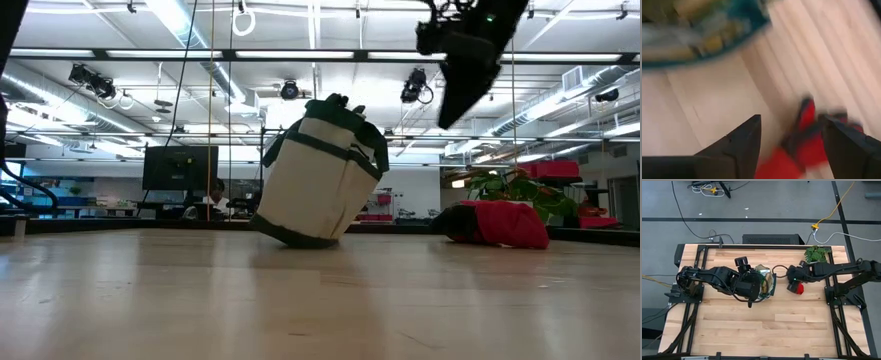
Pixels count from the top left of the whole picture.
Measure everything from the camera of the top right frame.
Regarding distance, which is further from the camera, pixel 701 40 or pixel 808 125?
pixel 808 125

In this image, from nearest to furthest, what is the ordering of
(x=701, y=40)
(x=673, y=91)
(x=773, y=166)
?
(x=701, y=40)
(x=773, y=166)
(x=673, y=91)

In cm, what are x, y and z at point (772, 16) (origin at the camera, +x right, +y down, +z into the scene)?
(1.9, -12.5, 29.3)

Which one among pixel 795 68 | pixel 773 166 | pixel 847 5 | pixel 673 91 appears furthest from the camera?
pixel 847 5

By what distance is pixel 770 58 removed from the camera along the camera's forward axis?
280mm

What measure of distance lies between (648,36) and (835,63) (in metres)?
0.265

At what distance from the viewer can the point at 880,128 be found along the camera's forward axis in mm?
279

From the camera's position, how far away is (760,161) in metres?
0.251

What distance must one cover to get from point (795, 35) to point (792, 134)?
0.558 feet

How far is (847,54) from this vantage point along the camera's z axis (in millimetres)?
296

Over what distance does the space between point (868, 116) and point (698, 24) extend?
0.293 metres

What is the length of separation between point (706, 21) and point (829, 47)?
0.221 m

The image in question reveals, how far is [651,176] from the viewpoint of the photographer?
0.037 meters

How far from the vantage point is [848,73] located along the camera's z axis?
0.290 metres

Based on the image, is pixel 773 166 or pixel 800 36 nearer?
pixel 773 166

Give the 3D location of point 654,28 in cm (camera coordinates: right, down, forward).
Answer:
(-8.6, -4.9, 14.4)

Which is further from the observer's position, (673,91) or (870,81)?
(870,81)

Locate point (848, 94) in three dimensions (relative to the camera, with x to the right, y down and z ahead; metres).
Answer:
(0.153, 0.009, 0.283)

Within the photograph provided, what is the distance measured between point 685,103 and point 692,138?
0.166 ft

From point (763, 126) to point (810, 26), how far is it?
0.630ft

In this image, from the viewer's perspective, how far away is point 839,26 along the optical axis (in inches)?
11.96

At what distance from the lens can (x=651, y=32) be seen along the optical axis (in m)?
0.143

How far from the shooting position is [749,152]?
7.2cm
